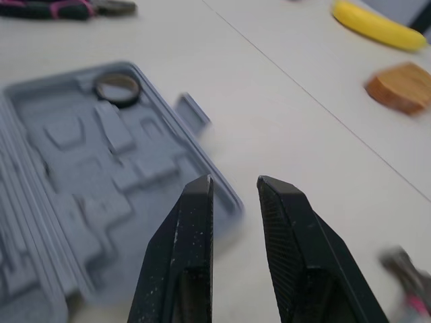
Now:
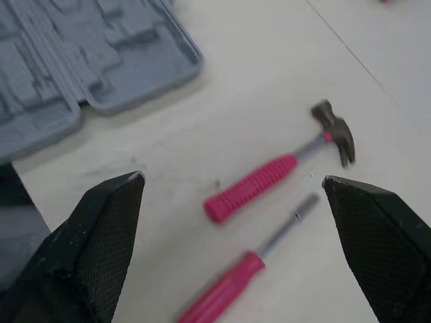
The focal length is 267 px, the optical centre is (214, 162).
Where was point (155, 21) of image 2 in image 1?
[176, 154]
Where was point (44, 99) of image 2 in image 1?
[11, 289]
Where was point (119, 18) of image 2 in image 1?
[131, 152]
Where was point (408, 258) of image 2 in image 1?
on the gripper
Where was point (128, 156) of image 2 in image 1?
out of view
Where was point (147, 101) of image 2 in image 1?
hidden
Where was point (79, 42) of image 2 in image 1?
[76, 190]
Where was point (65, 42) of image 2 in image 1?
[58, 193]
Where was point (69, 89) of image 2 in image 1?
[55, 270]
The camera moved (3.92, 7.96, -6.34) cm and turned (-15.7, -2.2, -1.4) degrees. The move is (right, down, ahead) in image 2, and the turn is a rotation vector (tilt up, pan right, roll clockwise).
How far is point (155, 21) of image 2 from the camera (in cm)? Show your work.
In image 1: (176, 154)
Lens distortion: small
Corrected for the turn = (176, 154) rotated by (15.7, 2.2, 1.4) degrees = (186, 78)
Shift in y = 78 - 21 = 57 px
Pixels from centre = 78 - 162 = -84 px
Depth = (focal length * move down - pixels from centre * move ahead) / shift = (267 * 7.96 - (-84) * (-6.34)) / 57 = (2125.32 - 532.56) / 57 = 1592.76 / 57 = 27.9 cm
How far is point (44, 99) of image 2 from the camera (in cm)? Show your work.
In image 1: (11, 289)
Lens distortion: small
Corrected for the turn = (11, 289) rotated by (15.7, 2.2, 1.4) degrees = (40, 202)
Shift in y = 202 - 99 = 103 px
Pixels from centre = 202 - 162 = 40 px
Depth = (focal length * move down - pixels from centre * move ahead) / shift = (267 * 7.96 - 40 * (-6.34)) / 103 = (2125.32 - (-253.6)) / 103 = 2378.92 / 103 = 23.1 cm
